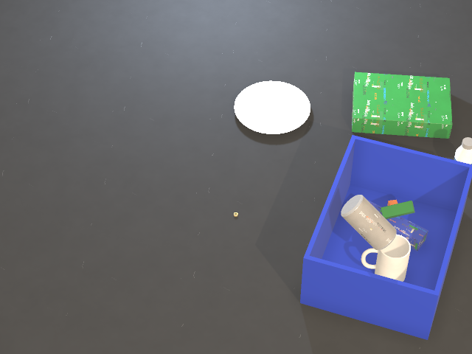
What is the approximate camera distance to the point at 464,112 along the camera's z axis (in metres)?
2.819

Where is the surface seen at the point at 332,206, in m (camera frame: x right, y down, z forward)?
(0.225, 0.068, 2.426)

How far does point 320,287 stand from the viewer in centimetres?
233.1

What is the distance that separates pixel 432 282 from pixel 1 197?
42.81 inches

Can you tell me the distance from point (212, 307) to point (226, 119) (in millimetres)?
612

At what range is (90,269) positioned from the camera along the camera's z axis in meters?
2.467

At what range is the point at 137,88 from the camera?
2.888 meters

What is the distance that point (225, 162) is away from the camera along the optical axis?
2.698m

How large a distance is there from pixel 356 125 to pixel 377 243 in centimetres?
50.8

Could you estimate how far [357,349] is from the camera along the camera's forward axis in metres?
2.316

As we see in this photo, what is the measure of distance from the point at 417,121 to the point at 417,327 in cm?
63.6

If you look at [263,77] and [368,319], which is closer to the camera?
[368,319]

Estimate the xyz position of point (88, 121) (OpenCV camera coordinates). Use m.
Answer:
(-0.399, -0.150, 2.801)

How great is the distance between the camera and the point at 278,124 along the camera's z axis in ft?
9.138

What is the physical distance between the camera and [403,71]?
293.1 centimetres

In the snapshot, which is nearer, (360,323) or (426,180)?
(360,323)

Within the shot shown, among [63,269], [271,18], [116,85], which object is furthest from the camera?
[271,18]
